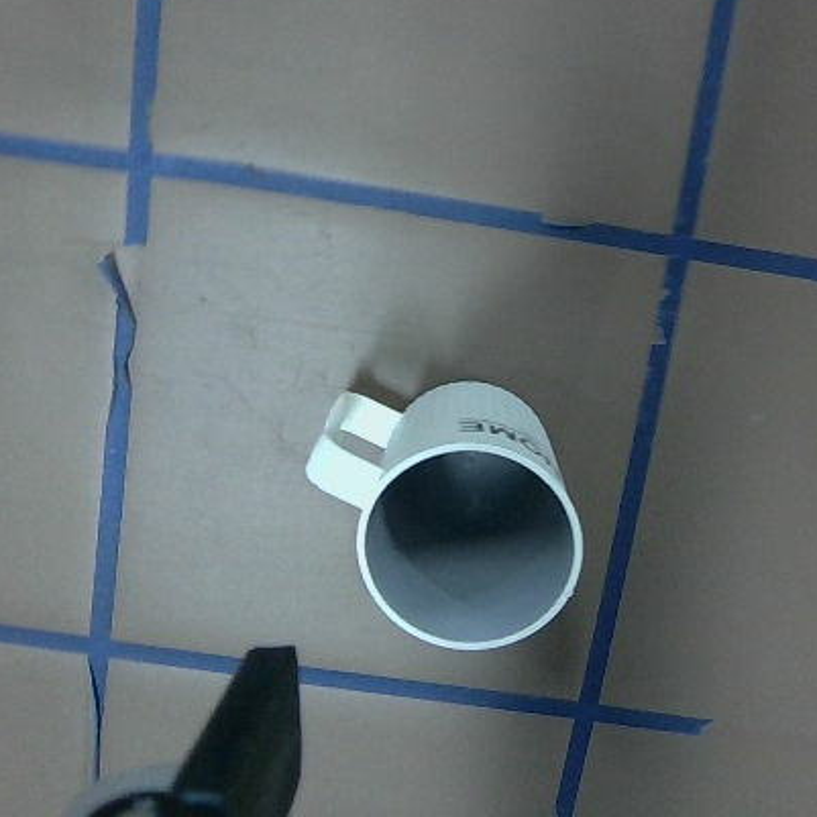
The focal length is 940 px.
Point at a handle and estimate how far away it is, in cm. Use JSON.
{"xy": [345, 471], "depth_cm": 38.4}
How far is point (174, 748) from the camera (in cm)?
42.4
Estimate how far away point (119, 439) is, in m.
0.39
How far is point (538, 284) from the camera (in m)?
0.37
